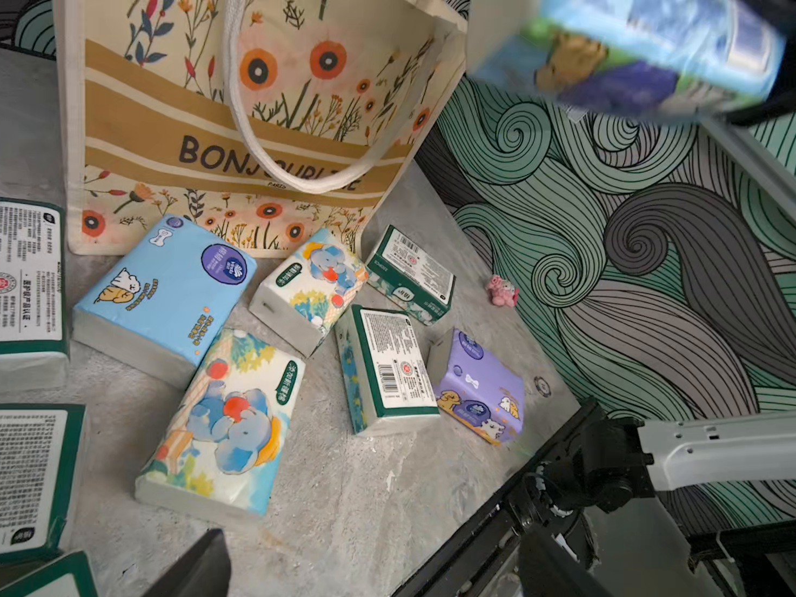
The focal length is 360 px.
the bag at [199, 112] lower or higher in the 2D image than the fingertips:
Higher
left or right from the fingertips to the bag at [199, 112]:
Left
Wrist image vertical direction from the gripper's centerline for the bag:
Up
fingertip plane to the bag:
28.3 cm
